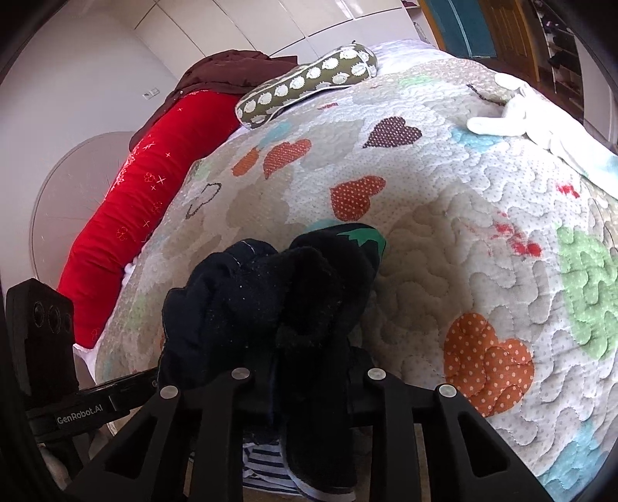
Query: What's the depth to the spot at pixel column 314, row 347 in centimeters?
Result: 9.5
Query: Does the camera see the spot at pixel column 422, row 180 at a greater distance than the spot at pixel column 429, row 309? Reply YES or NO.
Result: YES
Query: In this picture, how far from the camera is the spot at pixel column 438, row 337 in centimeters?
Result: 11.1
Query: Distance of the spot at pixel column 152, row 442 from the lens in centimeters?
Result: 4.0
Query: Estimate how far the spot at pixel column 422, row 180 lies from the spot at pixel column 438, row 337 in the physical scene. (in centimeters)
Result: 13.3
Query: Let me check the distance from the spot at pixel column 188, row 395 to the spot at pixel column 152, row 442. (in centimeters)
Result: 2.6
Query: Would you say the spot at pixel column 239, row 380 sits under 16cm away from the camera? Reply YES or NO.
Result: YES
